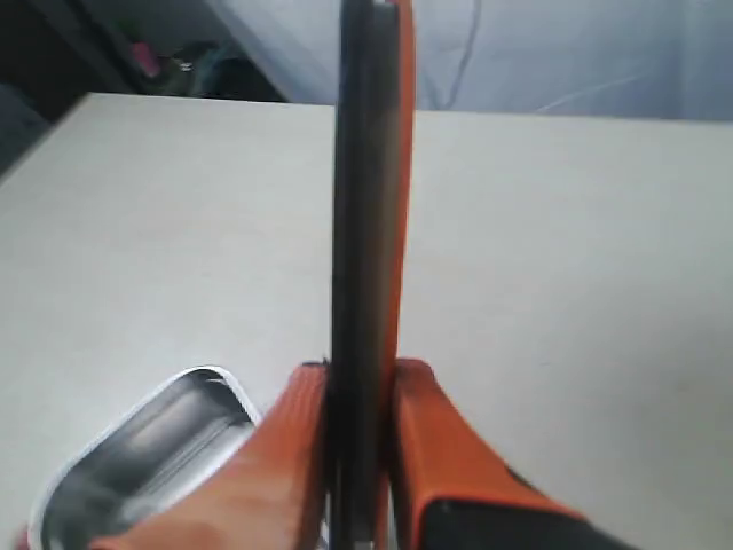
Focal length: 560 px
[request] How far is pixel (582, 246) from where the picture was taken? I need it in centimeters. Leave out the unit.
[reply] 41.2
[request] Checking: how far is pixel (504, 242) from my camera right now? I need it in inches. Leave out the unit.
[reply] 17.3
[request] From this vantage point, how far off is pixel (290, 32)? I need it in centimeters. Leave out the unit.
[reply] 71.2
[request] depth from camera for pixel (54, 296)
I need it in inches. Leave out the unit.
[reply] 24.9
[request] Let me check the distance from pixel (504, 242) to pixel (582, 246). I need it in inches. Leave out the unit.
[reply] 2.2
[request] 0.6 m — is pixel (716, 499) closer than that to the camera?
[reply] yes
